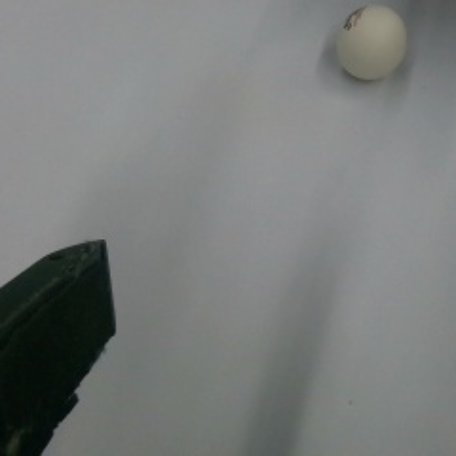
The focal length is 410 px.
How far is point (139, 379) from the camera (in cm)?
19.9
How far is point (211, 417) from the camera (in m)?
0.19
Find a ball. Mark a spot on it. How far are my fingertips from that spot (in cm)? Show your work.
Where the fingertips would meet: pixel (312, 255), depth ≈ 11.4 cm
Ball: pixel (369, 42), depth ≈ 22.7 cm
Forward = object depth - fingertip depth = 22.7 - 11.4 = 11.3 cm
Right of the fingertips ≈ 4.1 cm
Down from the fingertips ≈ -11.0 cm
Straight-line distance = sqrt(forward^2 + right^2 + down^2) = sqrt(11.3^2 + 4.1^2 + (-11.0)^2) = 16.3 cm
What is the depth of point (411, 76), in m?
0.26
